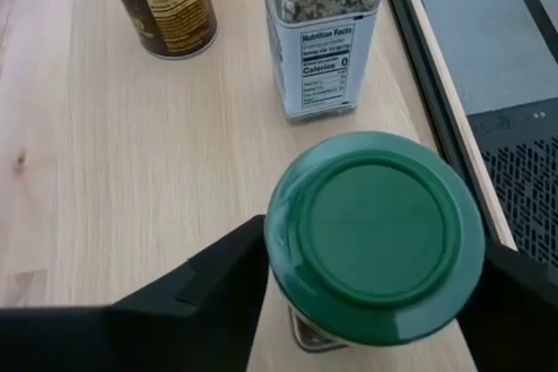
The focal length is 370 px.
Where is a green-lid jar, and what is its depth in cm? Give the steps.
Position in the image: (375, 230)
Endpoints: (355, 132), (394, 345)
Size in pixels = √((394 − 355)² + (345 − 132)²) = 217 px
Actual size ≈ 4.3 cm
Depth = focal length × actual size ÷ size in pixels = 370 × 4.3 ÷ 217 = 7.3 cm
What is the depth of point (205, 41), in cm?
22.6
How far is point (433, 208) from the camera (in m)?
0.07
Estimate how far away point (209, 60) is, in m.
0.23
